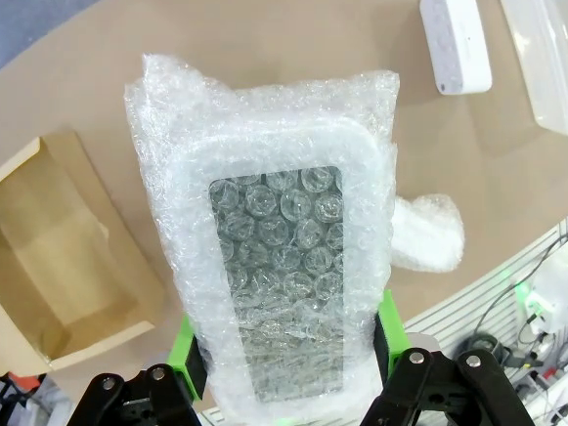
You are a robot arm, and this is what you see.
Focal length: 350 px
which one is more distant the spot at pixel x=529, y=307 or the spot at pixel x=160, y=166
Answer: The spot at pixel x=529, y=307 sits farther back.
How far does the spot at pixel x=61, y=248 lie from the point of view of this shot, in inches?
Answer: I'd estimate 16.2 inches.
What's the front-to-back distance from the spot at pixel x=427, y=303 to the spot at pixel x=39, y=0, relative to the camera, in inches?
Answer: The spot at pixel x=39, y=0 is 20.2 inches farther back.
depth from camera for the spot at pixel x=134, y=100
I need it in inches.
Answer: The camera is 3.8 inches from the spot at pixel x=134, y=100.
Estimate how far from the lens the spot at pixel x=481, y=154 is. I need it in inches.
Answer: It's 18.5 inches away.
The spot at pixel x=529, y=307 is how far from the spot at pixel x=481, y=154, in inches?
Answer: The distance is about 20.4 inches.
